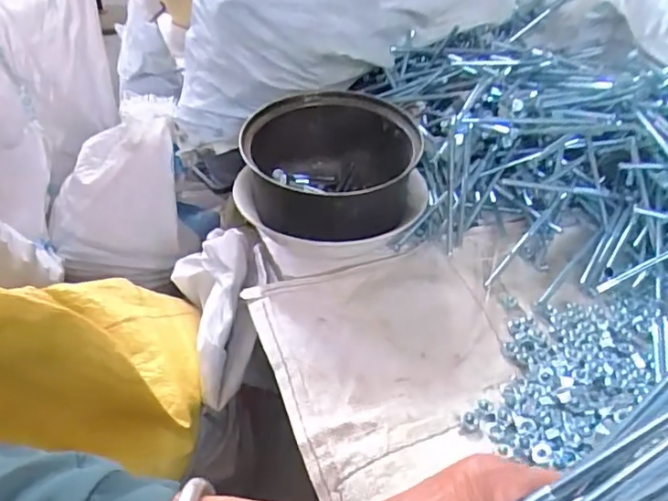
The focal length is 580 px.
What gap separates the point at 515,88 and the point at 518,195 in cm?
12.6

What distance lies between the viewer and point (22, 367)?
1.707 ft

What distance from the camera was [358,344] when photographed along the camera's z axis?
49.1 cm

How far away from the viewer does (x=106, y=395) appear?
53.0 centimetres

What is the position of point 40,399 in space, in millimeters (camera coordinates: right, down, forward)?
(-277, 141, 536)

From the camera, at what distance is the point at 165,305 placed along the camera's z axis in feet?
2.219

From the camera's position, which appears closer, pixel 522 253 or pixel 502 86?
pixel 522 253

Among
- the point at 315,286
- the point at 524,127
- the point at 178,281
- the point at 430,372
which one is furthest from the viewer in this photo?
the point at 178,281

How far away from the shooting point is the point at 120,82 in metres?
1.211

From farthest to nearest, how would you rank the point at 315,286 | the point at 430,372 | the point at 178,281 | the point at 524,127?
1. the point at 178,281
2. the point at 524,127
3. the point at 315,286
4. the point at 430,372

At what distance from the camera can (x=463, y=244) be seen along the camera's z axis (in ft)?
1.944

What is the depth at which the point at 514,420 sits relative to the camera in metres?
0.430

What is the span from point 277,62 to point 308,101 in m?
0.121

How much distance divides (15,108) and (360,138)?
69.4 cm

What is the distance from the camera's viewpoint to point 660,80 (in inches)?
24.10

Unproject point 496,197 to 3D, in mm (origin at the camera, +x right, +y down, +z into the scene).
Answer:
(181, -60, 650)

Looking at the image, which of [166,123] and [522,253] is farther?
[166,123]

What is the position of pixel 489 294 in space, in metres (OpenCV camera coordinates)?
(0.146, 0.042, 0.547)

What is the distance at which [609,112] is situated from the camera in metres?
0.630

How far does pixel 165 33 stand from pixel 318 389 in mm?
984

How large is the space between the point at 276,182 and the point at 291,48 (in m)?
0.249

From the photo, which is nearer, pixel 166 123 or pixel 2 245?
pixel 2 245

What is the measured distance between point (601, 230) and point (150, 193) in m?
0.587
